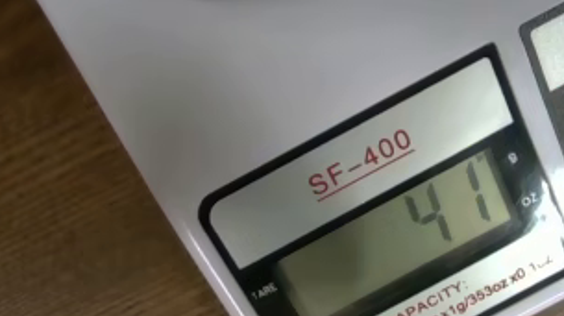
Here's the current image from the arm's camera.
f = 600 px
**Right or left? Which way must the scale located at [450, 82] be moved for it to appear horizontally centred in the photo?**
left

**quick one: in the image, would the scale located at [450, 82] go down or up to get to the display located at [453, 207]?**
down

